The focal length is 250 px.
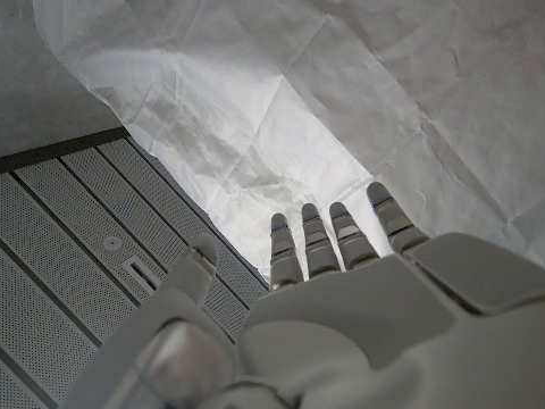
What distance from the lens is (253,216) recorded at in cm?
70.7

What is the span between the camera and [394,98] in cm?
42.9

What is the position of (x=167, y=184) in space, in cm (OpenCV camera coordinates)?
(-67.3, -11.5, 165.3)

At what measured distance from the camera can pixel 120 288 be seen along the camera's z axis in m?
1.175

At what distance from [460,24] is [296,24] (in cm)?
25.8

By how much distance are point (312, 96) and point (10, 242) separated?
1.320 meters

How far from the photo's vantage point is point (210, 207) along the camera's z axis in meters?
0.769

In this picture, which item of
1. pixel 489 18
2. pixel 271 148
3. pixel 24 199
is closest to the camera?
pixel 489 18

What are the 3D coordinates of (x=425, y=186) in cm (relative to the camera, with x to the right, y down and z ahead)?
(27.7, -2.9, 45.0)

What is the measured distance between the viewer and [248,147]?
2.087 feet

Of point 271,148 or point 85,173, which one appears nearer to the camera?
point 271,148

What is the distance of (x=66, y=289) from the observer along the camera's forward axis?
1.065 m

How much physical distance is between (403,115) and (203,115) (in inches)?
18.67

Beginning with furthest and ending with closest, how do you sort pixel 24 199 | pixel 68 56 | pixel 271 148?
1. pixel 24 199
2. pixel 68 56
3. pixel 271 148

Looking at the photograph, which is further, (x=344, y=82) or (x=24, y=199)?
(x=24, y=199)

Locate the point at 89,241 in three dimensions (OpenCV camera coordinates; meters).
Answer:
(-0.861, 0.162, 1.216)

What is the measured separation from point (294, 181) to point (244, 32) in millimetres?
296

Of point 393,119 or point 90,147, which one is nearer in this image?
point 393,119

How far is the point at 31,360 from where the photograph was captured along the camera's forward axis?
898 mm

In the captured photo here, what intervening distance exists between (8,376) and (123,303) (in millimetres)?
373

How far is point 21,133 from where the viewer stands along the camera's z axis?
1.223 m

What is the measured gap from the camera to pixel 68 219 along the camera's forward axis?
122.1 cm

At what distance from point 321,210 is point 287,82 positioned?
26.5 centimetres
